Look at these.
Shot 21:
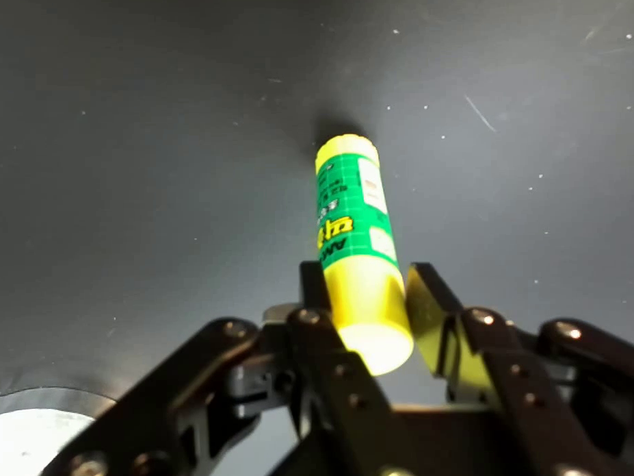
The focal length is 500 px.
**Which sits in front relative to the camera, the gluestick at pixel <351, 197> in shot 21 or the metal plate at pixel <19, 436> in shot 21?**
The gluestick

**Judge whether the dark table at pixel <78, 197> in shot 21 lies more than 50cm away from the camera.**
No

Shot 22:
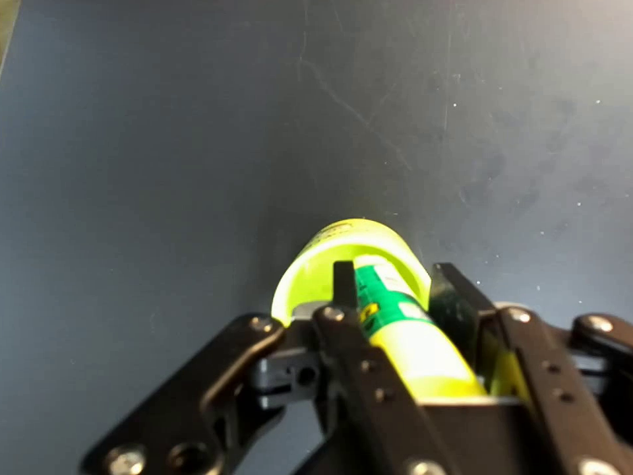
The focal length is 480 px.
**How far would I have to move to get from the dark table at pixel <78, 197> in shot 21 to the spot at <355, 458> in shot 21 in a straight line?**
24.5cm

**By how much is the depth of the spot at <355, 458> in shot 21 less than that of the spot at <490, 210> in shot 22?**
25.4cm

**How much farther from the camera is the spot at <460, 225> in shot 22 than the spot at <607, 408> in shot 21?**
21.3cm

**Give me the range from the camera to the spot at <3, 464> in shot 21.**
36.2cm

